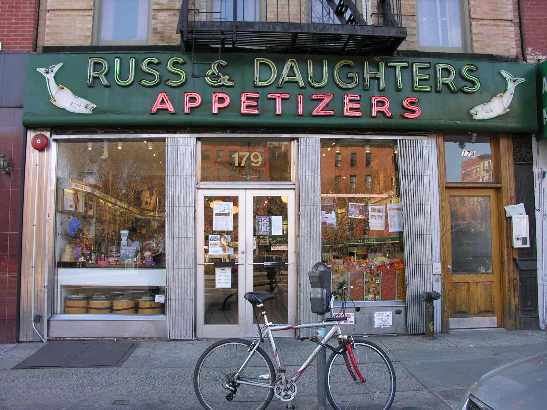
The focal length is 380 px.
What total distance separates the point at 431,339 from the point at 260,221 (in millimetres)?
3366

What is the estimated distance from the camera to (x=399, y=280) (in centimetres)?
662

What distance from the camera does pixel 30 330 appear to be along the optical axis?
5996 millimetres

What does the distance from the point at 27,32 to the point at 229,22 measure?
359 centimetres

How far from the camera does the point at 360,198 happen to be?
22.2 ft

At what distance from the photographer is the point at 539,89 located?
6.63m

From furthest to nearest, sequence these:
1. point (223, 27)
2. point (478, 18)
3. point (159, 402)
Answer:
point (478, 18), point (223, 27), point (159, 402)

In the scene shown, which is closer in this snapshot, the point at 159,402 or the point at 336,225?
the point at 159,402

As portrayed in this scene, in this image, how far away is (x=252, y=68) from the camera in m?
6.32

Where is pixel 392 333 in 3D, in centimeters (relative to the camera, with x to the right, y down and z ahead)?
(200, 217, 635)

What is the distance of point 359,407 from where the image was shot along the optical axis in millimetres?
3855

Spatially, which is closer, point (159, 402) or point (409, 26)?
point (159, 402)

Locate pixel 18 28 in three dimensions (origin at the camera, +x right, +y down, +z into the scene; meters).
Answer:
(-4.39, -3.04, 6.50)

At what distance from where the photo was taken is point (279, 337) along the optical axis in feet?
20.4

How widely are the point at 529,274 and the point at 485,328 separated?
1.20 meters

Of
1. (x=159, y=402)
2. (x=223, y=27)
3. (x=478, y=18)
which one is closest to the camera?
(x=159, y=402)

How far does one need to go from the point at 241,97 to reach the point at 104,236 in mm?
3396

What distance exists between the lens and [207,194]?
250 inches

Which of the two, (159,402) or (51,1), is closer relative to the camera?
(159,402)

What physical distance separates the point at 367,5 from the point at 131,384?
7045 millimetres

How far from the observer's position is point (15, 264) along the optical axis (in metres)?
5.99

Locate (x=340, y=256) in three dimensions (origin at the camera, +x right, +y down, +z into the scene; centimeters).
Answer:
(117, 91, 666)

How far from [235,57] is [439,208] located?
4.33m
